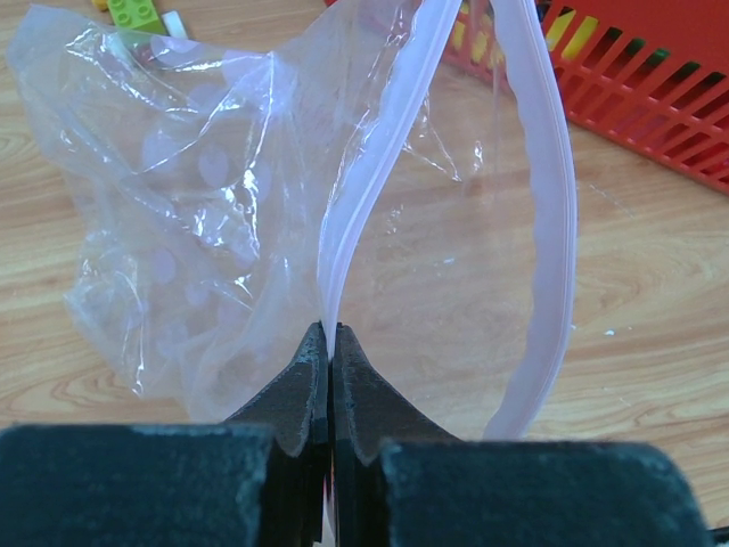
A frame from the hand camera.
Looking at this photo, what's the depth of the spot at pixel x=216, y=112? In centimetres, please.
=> 36.1 cm
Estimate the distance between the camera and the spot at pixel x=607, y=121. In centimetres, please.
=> 36.8 cm
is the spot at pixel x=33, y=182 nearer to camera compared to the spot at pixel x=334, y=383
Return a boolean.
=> false
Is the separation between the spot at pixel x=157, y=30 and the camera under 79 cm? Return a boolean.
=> true
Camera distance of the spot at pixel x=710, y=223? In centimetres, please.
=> 38.9 cm
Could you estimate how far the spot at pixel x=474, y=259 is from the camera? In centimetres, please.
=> 37.2 cm
